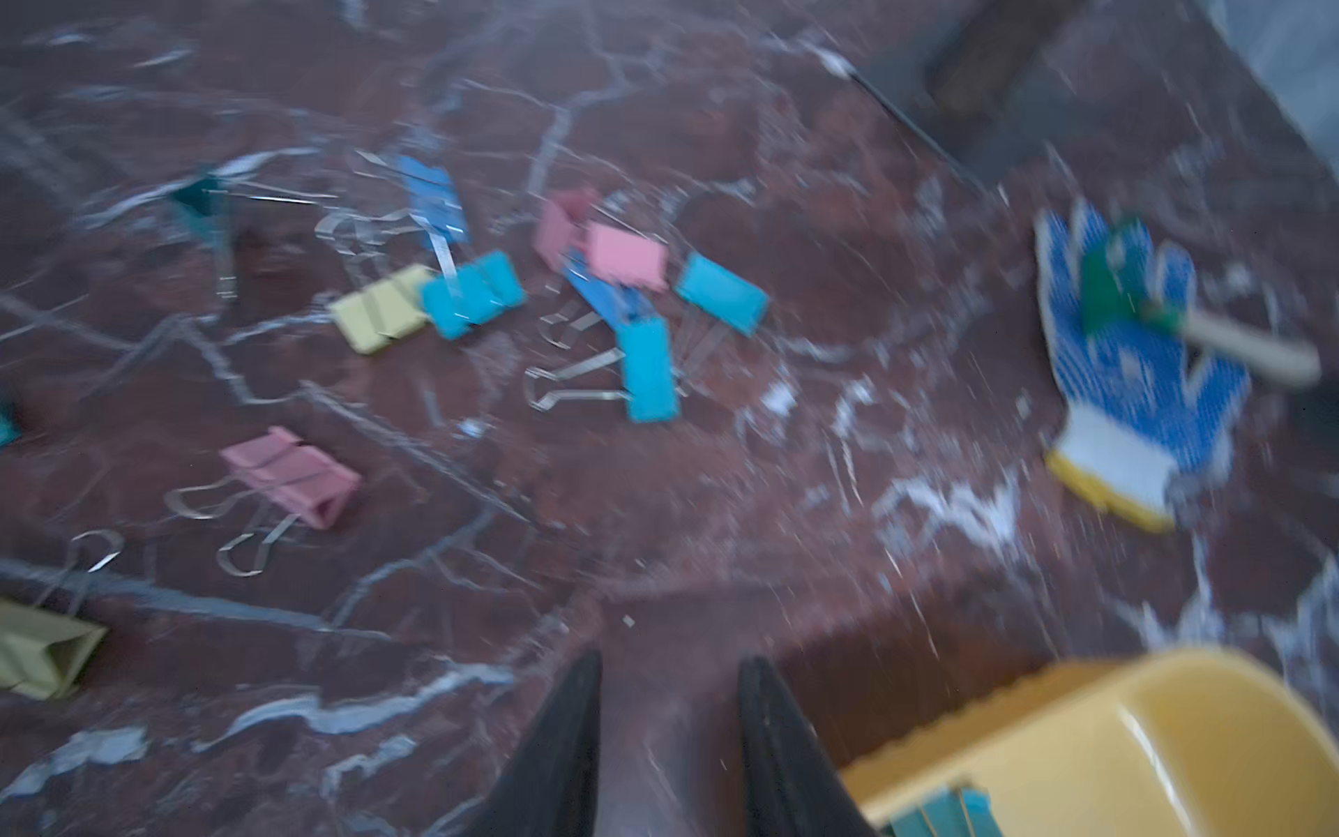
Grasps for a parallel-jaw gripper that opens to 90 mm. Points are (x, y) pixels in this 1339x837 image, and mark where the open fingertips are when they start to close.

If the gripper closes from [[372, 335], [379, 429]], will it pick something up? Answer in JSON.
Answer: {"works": false, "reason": "finger_hits_object"}

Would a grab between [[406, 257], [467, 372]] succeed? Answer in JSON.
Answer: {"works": true}

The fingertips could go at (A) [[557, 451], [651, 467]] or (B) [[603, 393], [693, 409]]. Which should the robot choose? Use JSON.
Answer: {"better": "B", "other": "misses"}

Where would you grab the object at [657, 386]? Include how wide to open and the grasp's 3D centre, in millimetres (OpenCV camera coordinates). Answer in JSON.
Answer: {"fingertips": [[605, 387], [686, 375]], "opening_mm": 46, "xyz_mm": [-12, -18, 264]}

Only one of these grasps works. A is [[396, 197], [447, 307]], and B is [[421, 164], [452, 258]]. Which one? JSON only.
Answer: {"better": "B", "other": "slips"}

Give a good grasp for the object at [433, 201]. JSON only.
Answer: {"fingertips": [[432, 161], [441, 262]]}

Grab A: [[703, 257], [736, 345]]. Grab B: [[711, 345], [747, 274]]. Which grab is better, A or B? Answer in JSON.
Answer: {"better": "B", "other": "slips"}

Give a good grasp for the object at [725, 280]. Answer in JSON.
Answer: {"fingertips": [[674, 278], [764, 323]]}

